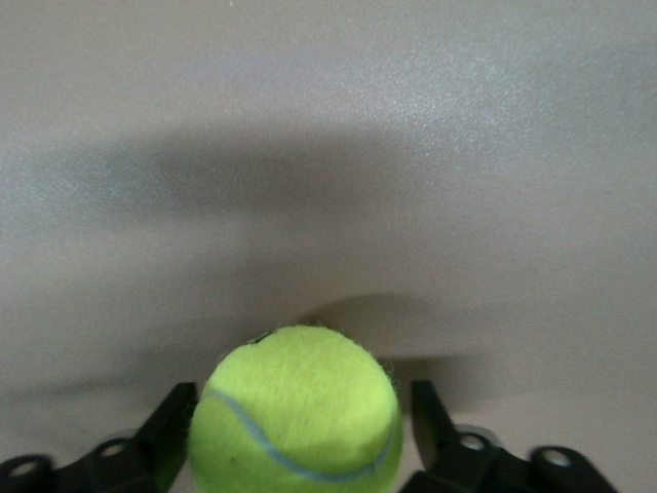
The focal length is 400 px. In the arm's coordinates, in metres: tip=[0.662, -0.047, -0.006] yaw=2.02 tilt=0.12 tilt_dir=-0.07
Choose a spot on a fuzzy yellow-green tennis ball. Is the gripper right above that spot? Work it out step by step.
Fuzzy yellow-green tennis ball: at (298, 412)
Going straight down, the gripper lands at: (304, 392)
Gap right in the image ≈ 0.004 m
Gap up in the image ≈ 0.027 m (measured parallel to the ground, though from here the point appears below the landing spot)
Image right, in the arm's axes = (cos(yaw), sin(yaw)) = (cos(2.02), sin(2.02)) = (-0.434, 0.901)
Image up, in the arm's axes = (-sin(yaw), cos(yaw)) = (-0.901, -0.434)
Move = gap right * image right + gap up * image up = 0.004 * (-0.434, 0.901) + 0.027 * (-0.901, -0.434) = (-0.026, -0.008) m
Target = tip + move = (0.662, -0.047) + (-0.026, -0.008) = (0.636, -0.055) m
Distance to move = sqrt((-0.026)^2 + (-0.008)^2) = 0.027 m
Lined up (within 0.02 m)? 0.027 >= 0.02, so no
